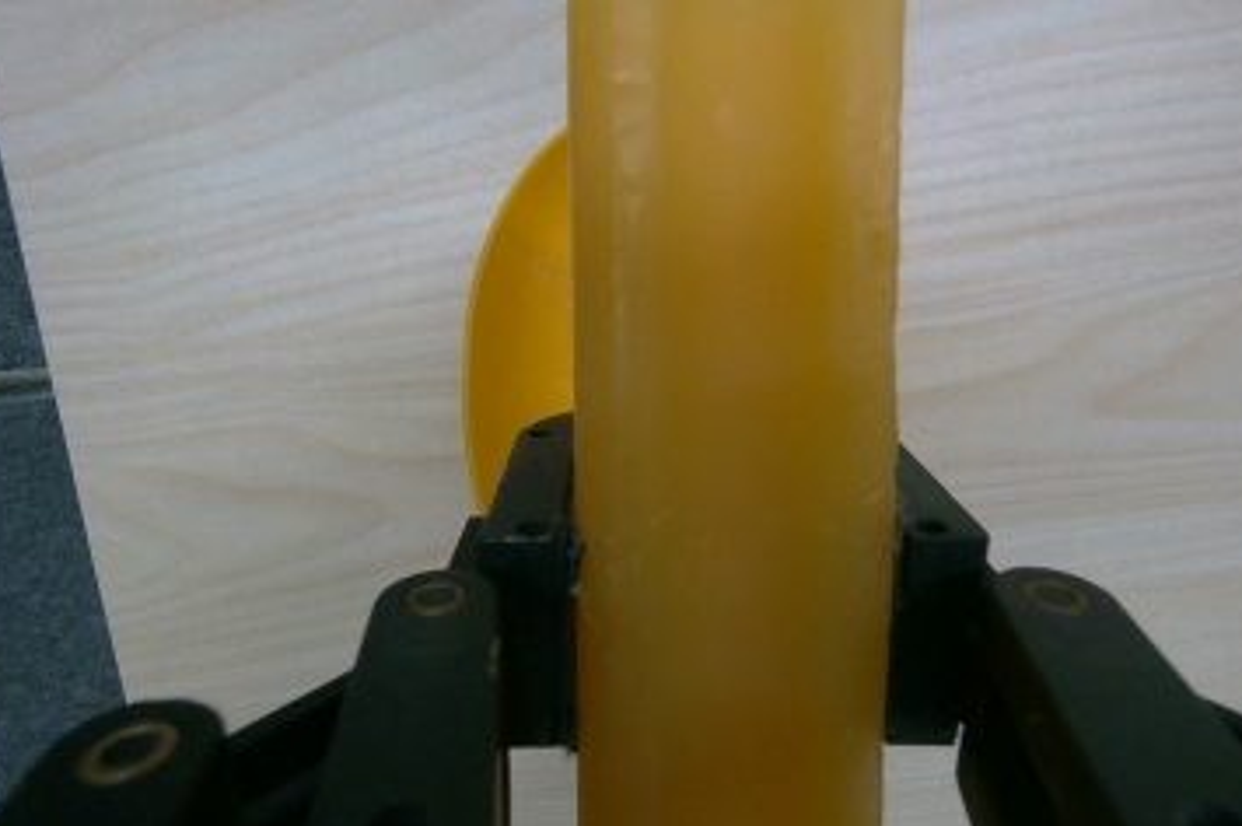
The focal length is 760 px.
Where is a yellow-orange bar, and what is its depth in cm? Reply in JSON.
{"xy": [732, 92], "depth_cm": 6.5}
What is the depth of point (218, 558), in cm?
20.6
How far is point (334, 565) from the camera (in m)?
0.207
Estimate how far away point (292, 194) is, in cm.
19.4
